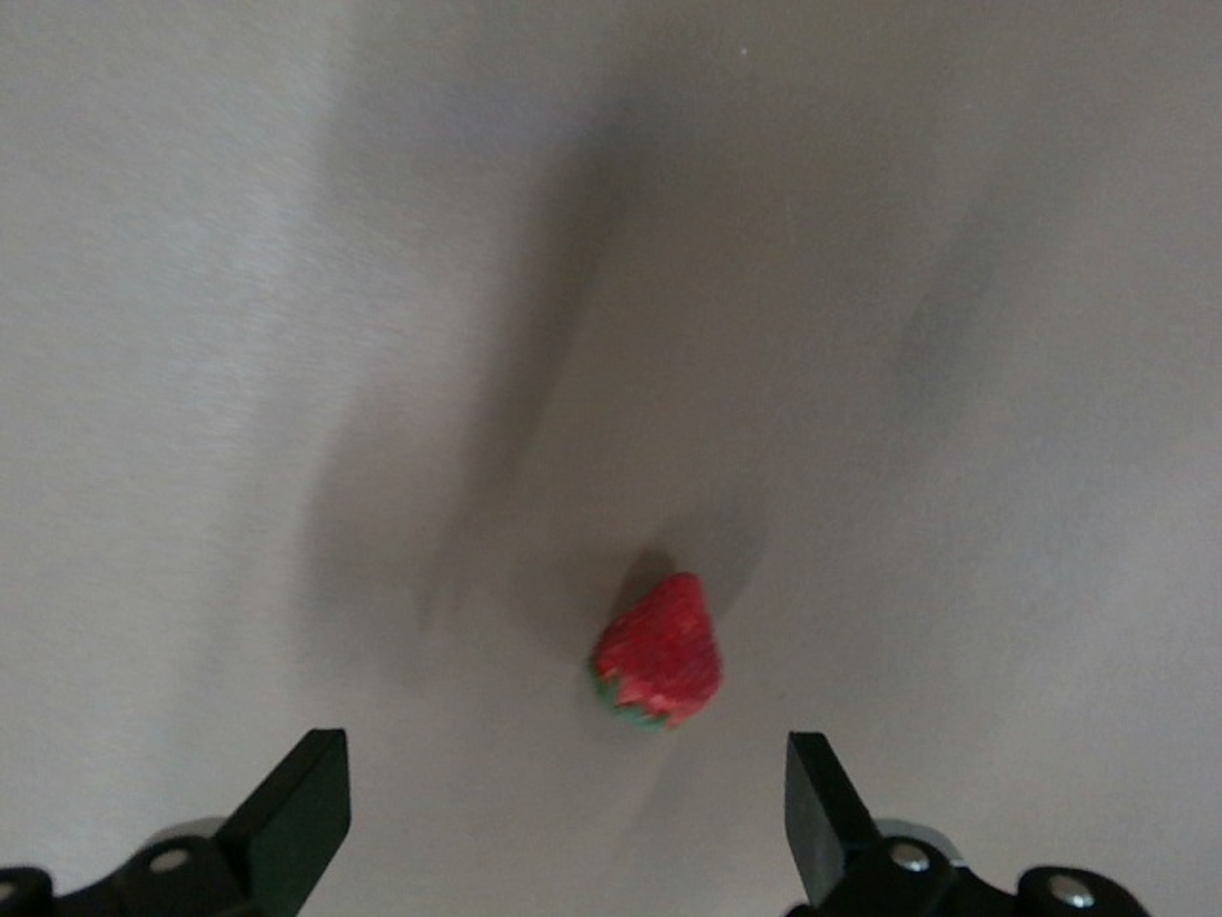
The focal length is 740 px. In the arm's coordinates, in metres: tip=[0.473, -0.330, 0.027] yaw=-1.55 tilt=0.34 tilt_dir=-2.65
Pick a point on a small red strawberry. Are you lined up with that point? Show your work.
Small red strawberry: at (655, 663)
Spot straight below the gripper: (558, 666)
Offset right in the picture ≈ 0.023 m
Offset up in the picture ≈ 0.007 m
Picture right, in the arm's axes = (cos(yaw), sin(yaw)) = (cos(-1.55), sin(-1.55)) = (0.021, -1.000)
Picture up, in the arm's axes = (-sin(yaw), cos(yaw)) = (1.000, 0.021)
Move = offset right · picture right + offset up · picture up = 0.023 · (0.021, -1.000) + 0.007 · (1.000, 0.021) = (0.007, -0.023) m
Goal = tip + move = (0.473, -0.330) + (0.007, -0.023) = (0.480, -0.353) m
Length of the move = √(0.007² + (-0.023)²) = 0.024 m
Lined up (within 0.02 m)? 0.024 ≥ 0.02, so no
